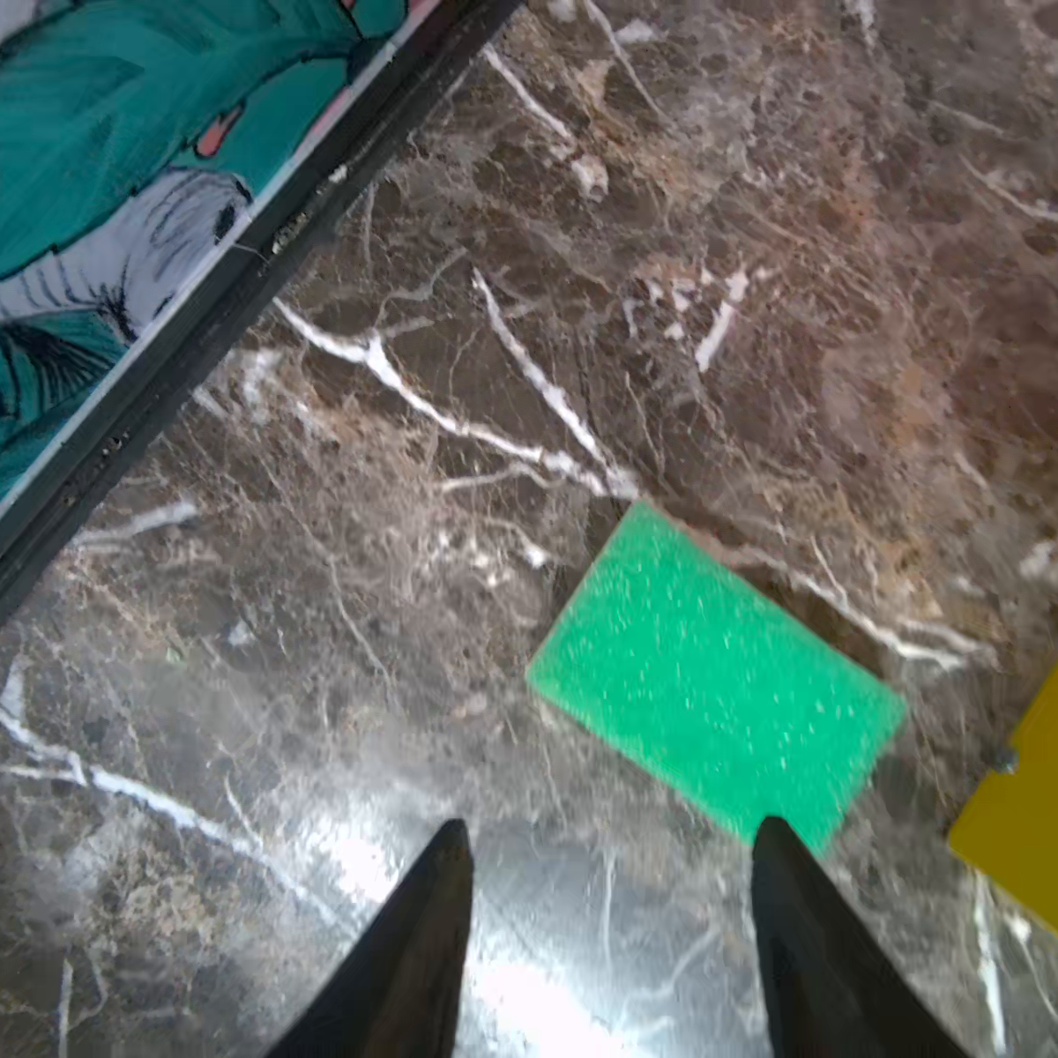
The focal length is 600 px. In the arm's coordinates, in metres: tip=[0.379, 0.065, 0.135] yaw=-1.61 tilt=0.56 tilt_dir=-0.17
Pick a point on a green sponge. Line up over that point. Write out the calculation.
Green sponge: pixel (680, 666)
Spot straight below the gripper: (576, 707)
Gap right in the image ≈ 0.034 m
Gap up in the image ≈ 0.011 m
Image right, in the arm's axes = (cos(yaw), sin(yaw)) = (cos(-1.61), sin(-1.61)) = (-0.039, -0.999)
Image up, in the arm's axes = (-sin(yaw), cos(yaw)) = (0.999, -0.039)
Move = gap right * image right + gap up * image up = 0.034 * (-0.039, -0.999) + 0.011 * (0.999, -0.039) = (0.010, -0.034) m
Goal = tip + move = (0.379, 0.065) + (0.010, -0.034) = (0.389, 0.031) m
Length of the move = sqrt(0.010^2 + (-0.034)^2) = 0.035 m
Lined up already (within 0.02 m)? 0.035 >= 0.02, so no
